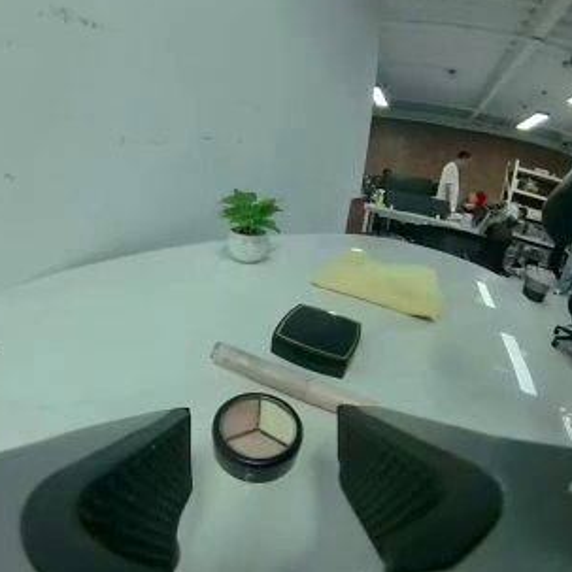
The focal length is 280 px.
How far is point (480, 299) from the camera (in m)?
0.381
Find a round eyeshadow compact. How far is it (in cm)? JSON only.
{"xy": [255, 437], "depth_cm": 14.1}
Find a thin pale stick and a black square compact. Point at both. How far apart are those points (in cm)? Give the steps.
Thin pale stick: at (280, 378), depth ≈ 19.2 cm
Black square compact: at (318, 338), depth ≈ 22.3 cm
Gap in the image plane ≈ 3.8 cm
Depth gap = 22.3 - 19.2 = 3.1 cm
Distance = sqrt(gap in the image plane^2 + depth gap^2) = sqrt(3.8^2 + 3.1^2) = 4.9 cm
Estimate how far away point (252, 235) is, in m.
0.386
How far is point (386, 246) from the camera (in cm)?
59.0
